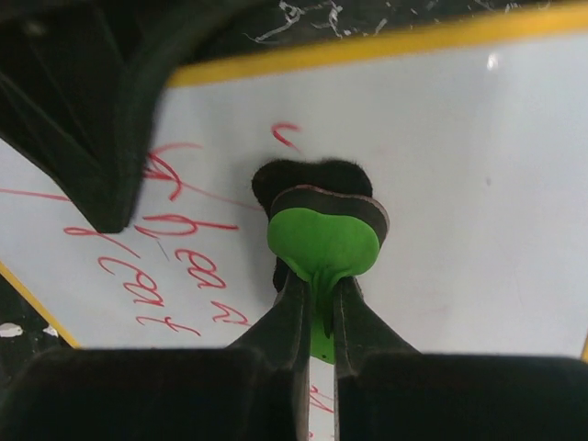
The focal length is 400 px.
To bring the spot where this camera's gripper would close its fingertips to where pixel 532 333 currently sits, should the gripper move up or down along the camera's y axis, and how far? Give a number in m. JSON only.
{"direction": "down", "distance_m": 0.023}

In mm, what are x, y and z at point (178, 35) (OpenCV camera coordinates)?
(-25, -40, 89)

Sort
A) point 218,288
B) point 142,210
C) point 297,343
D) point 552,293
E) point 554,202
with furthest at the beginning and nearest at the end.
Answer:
point 218,288, point 142,210, point 552,293, point 554,202, point 297,343

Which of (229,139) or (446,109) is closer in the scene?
(446,109)

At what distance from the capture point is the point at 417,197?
4.73 inches

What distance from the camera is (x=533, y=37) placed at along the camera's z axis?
0.083 metres

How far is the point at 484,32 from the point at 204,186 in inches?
3.89

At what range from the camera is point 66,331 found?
0.242 meters

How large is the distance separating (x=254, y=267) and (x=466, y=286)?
82 mm

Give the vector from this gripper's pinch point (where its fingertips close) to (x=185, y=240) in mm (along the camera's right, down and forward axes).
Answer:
(-49, -11, 16)

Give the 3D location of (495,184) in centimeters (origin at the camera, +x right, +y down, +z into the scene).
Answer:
(5.6, -1.0, 10.7)

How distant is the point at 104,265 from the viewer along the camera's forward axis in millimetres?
191

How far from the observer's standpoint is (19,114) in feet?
0.428

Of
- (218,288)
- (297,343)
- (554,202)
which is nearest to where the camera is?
(297,343)

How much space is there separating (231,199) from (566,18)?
0.358ft

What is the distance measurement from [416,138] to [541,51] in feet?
0.116

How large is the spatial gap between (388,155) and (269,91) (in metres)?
0.038

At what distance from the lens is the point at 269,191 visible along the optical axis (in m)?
0.134

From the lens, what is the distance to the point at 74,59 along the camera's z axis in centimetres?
11.0

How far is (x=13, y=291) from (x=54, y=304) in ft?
0.417

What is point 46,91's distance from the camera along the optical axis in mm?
120

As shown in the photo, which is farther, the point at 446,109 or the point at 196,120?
the point at 196,120

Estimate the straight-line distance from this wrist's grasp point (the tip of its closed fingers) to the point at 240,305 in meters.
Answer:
0.050

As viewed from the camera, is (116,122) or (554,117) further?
(116,122)

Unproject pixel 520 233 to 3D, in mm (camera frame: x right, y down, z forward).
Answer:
(68, 4, 113)

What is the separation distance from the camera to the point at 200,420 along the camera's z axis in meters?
0.032

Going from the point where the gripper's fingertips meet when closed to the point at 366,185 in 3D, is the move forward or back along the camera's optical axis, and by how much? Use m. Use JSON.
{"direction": "back", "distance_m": 0.026}
